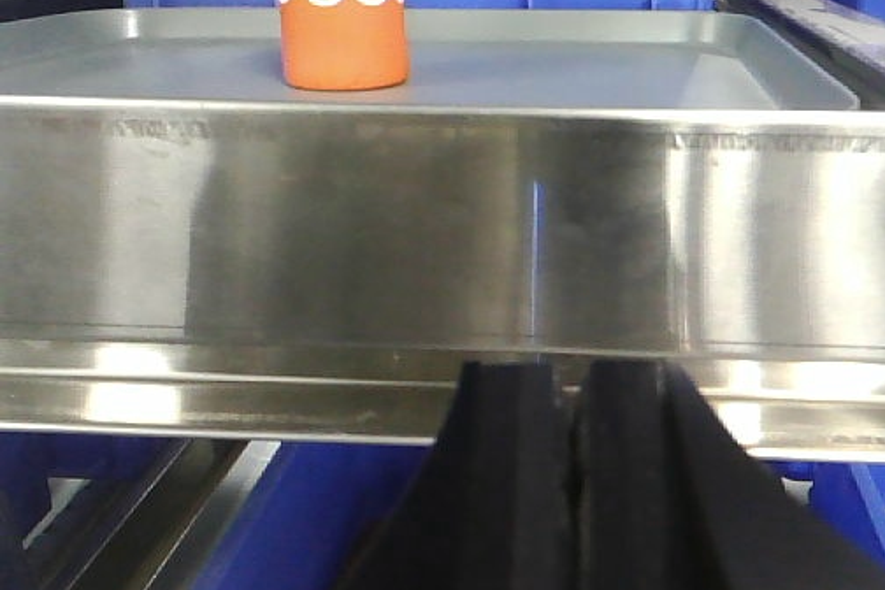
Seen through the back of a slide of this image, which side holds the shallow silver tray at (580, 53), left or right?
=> left
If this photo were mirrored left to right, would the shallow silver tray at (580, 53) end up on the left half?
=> yes
